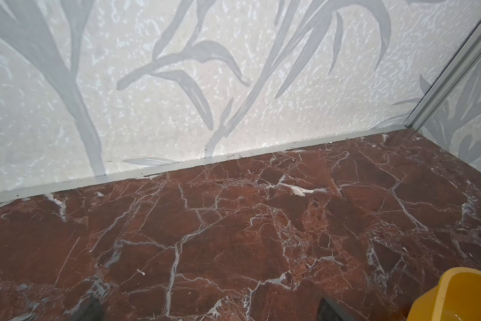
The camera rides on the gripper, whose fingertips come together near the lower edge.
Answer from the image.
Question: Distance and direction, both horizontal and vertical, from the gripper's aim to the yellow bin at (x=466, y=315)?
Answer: Approximately 30.3 cm right and 15.3 cm down.

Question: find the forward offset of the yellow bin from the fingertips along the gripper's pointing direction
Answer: The yellow bin is 9.9 cm ahead.

